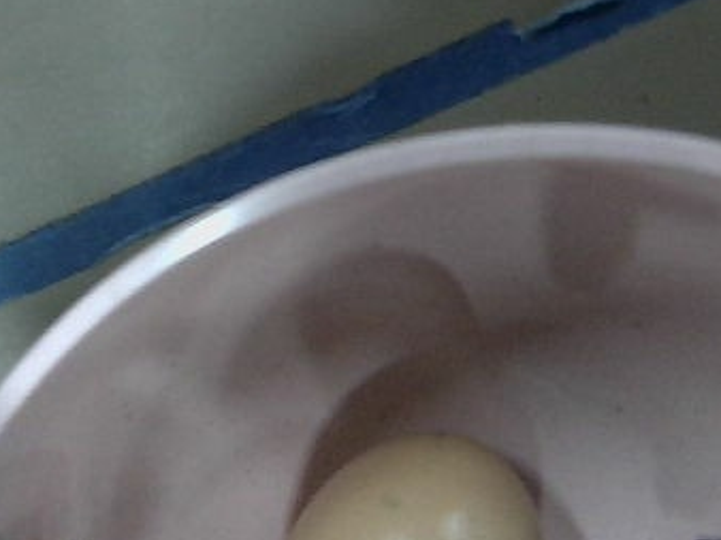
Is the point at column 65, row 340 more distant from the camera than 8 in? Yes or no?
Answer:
no
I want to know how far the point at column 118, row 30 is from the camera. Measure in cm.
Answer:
16.5 cm
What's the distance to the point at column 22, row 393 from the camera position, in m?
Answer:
0.155 m
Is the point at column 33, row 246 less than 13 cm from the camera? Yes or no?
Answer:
no
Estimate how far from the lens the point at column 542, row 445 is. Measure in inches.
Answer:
7.0 in
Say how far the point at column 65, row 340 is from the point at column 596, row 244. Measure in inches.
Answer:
3.2 in
